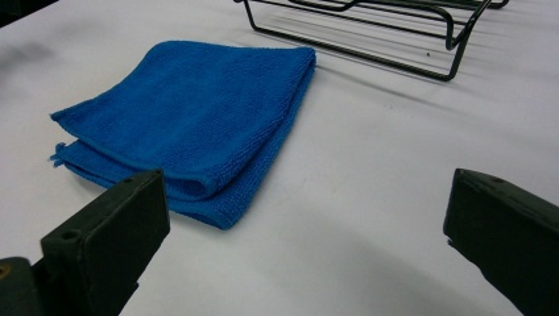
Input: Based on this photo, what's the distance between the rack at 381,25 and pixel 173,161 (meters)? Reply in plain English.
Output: Looks like 0.215 meters.
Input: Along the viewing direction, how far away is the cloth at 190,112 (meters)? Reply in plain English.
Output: It's about 0.215 meters away.
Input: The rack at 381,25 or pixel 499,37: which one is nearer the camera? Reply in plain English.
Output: The closer one is pixel 499,37.
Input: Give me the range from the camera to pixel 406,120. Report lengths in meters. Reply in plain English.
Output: The depth is 0.185 meters.
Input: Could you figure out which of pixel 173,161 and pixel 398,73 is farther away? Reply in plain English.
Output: pixel 398,73
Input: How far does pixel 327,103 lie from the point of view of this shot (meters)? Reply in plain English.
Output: Somewhere near 0.210 meters.
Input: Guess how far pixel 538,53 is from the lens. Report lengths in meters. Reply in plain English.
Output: It's roughly 0.198 meters from the lens.
